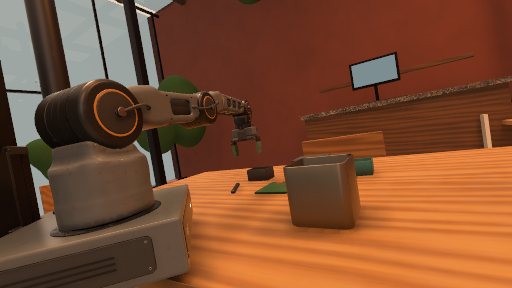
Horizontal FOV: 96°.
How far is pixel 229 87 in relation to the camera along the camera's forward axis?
17.054 ft

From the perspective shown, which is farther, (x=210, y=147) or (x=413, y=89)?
(x=210, y=147)

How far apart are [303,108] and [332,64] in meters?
0.910

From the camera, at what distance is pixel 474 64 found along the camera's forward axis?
314.8cm

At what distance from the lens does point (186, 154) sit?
6.118m

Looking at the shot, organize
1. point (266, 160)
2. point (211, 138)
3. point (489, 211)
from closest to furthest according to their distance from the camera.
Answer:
point (489, 211) < point (266, 160) < point (211, 138)

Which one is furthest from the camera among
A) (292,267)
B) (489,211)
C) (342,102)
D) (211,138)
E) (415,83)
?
(211,138)

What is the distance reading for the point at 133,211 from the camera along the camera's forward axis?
1.170 ft

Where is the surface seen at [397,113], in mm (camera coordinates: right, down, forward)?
(1613, -348, 2636)

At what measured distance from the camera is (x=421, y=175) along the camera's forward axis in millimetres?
669

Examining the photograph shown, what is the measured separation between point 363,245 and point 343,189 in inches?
3.58

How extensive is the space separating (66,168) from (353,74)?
332.9 cm

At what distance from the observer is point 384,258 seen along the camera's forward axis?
1.015ft

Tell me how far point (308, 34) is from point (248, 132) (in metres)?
3.902

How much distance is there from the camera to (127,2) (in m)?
3.161

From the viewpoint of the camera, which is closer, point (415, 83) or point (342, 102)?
point (415, 83)

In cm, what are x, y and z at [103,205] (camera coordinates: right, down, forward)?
(-21.8, 8.8, 33.1)

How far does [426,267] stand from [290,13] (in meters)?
4.827

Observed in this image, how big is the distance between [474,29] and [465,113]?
166.3 cm

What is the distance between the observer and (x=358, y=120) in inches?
112.11

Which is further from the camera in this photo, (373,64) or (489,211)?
(373,64)

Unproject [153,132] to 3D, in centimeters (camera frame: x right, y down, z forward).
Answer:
(-143.7, -16.1, 324.2)

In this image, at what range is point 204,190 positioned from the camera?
3.203 ft
